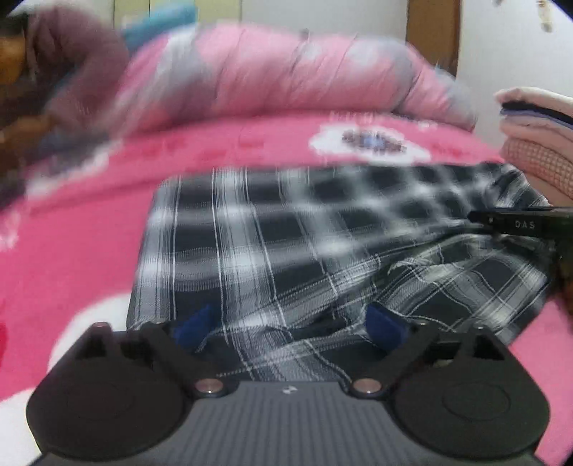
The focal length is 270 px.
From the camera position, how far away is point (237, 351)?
0.12 m

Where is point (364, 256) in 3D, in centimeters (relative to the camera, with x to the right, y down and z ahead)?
(5.2, 0.8, 18.2)

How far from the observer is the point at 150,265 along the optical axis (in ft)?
0.53

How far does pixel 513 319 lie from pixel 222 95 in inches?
24.20

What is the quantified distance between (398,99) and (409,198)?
2.127ft

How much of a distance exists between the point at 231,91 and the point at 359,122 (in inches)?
12.39

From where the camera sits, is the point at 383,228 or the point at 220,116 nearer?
the point at 383,228

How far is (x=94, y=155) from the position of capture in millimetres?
437

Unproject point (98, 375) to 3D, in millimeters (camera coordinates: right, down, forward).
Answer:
(-52, 36, 53)

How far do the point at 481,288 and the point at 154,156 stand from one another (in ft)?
1.57

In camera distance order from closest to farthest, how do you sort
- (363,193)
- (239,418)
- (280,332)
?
(239,418)
(280,332)
(363,193)

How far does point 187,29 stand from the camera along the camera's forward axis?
472mm

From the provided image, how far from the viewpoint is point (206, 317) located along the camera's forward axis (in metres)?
0.12

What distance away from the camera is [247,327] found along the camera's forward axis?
13.1 cm

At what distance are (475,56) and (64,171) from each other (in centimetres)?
233.0

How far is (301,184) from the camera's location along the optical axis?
0.27 metres

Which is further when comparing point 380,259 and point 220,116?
point 220,116

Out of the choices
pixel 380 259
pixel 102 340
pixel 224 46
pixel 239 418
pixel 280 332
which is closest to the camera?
pixel 239 418

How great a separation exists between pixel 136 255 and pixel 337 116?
0.59 metres

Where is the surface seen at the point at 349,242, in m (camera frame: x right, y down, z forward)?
(0.045, -0.002, 0.198)

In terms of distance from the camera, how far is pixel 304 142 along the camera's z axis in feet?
1.48

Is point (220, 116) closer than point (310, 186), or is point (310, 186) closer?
point (310, 186)

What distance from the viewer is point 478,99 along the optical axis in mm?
1330
